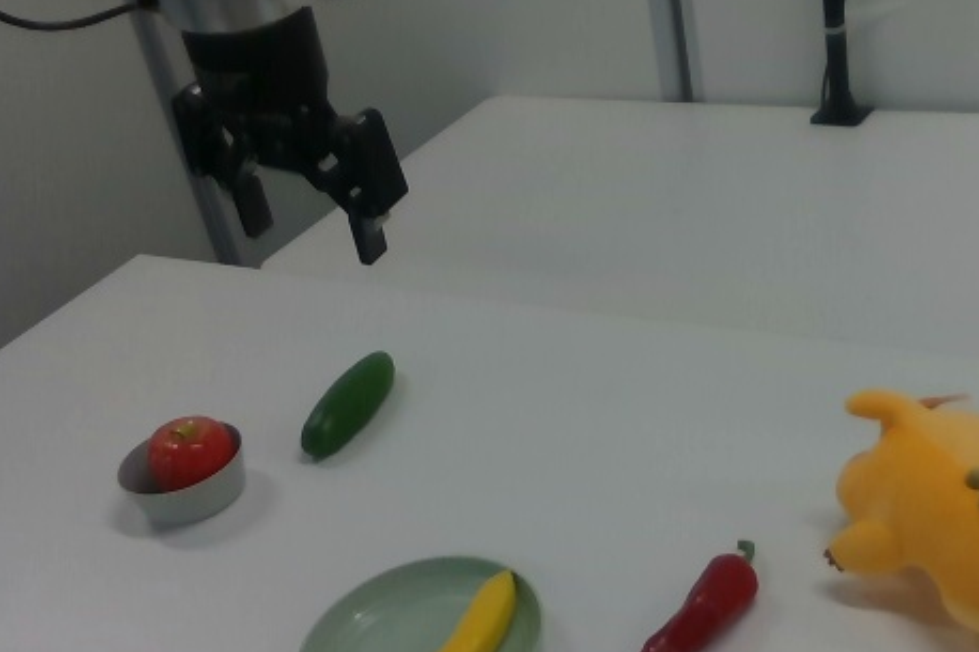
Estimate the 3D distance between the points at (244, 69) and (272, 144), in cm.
6.0
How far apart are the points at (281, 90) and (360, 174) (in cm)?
6.5
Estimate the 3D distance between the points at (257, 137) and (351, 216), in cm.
7.3
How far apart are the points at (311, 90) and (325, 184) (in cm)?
5.8
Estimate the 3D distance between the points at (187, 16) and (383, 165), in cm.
13.8
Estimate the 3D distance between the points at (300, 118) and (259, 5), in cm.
8.0
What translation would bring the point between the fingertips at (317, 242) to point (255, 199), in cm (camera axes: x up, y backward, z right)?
2.8, -0.1, -4.1
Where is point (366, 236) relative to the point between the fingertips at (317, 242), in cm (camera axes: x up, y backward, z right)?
0.0, 3.6, 4.1
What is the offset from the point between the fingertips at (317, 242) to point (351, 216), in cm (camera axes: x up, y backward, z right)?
1.1, 4.6, 3.3
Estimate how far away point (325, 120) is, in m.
0.78
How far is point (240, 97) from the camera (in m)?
0.75
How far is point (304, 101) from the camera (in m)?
0.76
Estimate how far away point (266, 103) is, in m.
0.75
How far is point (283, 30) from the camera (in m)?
0.74
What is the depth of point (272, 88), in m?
0.75
